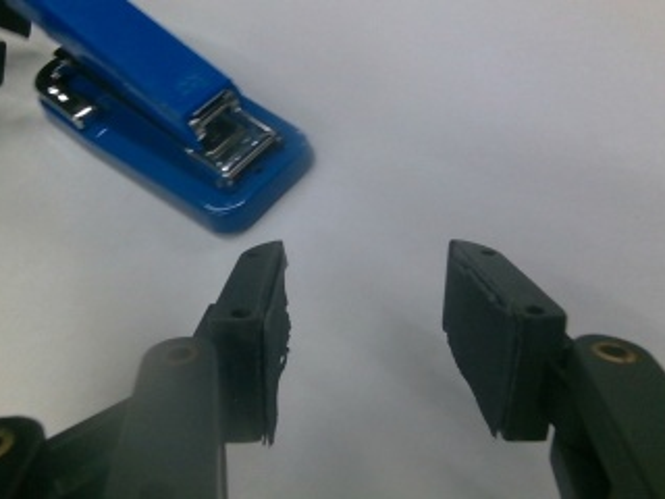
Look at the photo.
The distance from the camera to the point at 612,80 comes out to 17.9 centimeters.
The point at 406,260 lies at roughly 14.6 centimeters from the camera.
Comparing the point at 439,242 and the point at 260,250, the more distant object is the point at 439,242.
